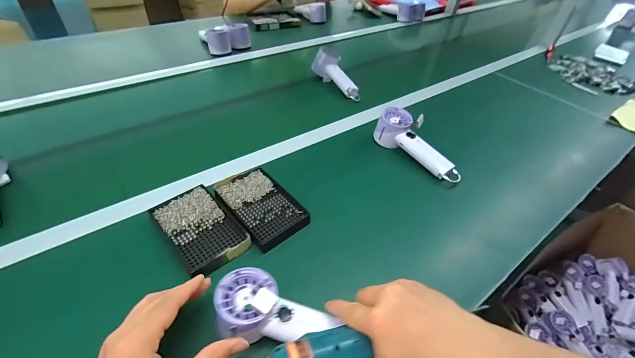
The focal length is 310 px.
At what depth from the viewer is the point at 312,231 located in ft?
1.837

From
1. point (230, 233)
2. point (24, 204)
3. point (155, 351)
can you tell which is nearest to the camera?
point (155, 351)

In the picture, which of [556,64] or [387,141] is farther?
[556,64]

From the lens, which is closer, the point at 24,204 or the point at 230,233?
the point at 230,233

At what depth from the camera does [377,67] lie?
184.1 centimetres

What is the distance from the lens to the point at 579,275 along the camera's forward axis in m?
1.026

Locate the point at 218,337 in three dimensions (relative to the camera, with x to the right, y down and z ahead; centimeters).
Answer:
(-12.0, 19.0, 37.0)

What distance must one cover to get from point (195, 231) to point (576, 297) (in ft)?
3.971

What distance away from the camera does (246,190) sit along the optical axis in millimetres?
500

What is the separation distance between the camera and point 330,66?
83.5 cm

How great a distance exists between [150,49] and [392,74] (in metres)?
1.282

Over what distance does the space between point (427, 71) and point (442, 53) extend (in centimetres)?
11.5

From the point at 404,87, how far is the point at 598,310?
1319 millimetres

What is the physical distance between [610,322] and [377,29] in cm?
133.9

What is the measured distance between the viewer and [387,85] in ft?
6.093

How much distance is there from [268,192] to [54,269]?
1.167 feet

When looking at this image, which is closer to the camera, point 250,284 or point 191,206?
point 250,284

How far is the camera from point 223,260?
41.0 cm

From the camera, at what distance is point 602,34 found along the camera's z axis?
5.342 feet

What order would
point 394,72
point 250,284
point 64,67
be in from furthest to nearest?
point 394,72
point 64,67
point 250,284

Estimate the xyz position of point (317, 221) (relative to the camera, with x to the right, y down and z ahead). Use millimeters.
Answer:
(0, 77, 564)

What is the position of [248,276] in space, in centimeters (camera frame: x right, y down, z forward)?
(-7.9, 11.2, 35.1)

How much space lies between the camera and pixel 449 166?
56.8cm
